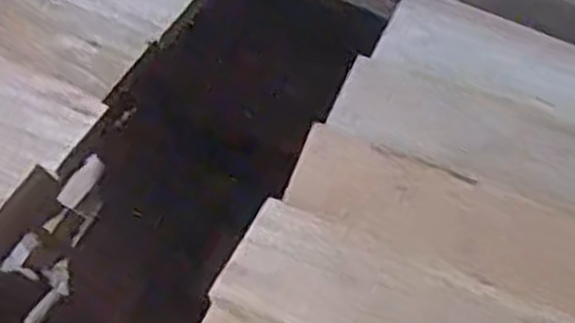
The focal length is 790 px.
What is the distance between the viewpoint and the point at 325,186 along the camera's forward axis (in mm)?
741

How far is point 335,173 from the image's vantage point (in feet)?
2.450

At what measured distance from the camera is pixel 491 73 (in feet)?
2.619

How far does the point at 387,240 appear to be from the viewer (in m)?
0.706

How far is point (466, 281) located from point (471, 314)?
3.5 centimetres

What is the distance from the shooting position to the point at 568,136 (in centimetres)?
76.3

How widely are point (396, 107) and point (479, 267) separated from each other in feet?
0.596

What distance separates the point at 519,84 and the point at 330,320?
0.321 metres

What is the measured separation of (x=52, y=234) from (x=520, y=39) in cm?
84.7

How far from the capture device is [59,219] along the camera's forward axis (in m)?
1.332

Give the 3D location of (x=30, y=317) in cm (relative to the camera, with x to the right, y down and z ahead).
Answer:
(-38.6, 24.0, 127.2)

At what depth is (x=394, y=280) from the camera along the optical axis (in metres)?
0.679

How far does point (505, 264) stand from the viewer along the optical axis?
2.293 feet

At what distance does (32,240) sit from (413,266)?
33.47 inches

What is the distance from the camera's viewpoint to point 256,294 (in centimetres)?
66.9

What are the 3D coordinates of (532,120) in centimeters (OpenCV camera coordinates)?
(24.5, -4.2, 77.3)

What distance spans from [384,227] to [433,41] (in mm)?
213

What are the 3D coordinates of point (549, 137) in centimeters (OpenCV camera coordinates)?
(26.0, -2.5, 76.3)
